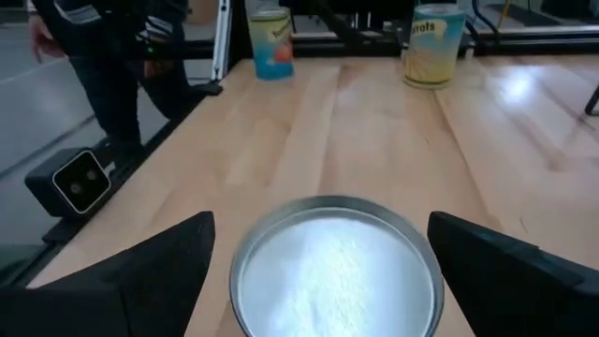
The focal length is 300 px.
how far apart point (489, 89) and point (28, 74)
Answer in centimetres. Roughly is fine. approx. 341 cm
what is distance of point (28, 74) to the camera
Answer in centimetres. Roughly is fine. approx. 256 cm
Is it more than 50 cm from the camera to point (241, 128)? nope
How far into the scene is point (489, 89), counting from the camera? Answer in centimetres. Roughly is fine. approx. 42 cm
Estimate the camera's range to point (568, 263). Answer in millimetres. approx. 69 mm
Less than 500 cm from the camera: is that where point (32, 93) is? yep
